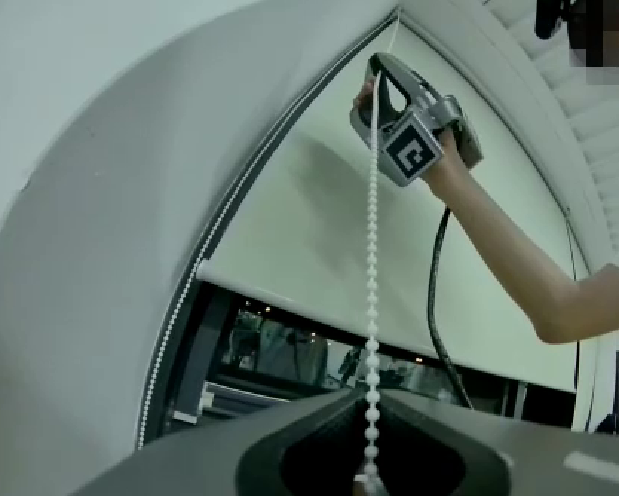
If you measured from the camera, how much farther would the surface at (x=539, y=103) be than the roller blind near (x=325, y=233)?
Answer: Roughly 34.7 cm farther from the camera.
What distance is the surface at (x=450, y=175) from the camera at?
Answer: Roughly 23.2 cm.
Which one's further back, the surface at (x=498, y=146) or the surface at (x=438, y=106)?
Answer: The surface at (x=498, y=146), I'd say.
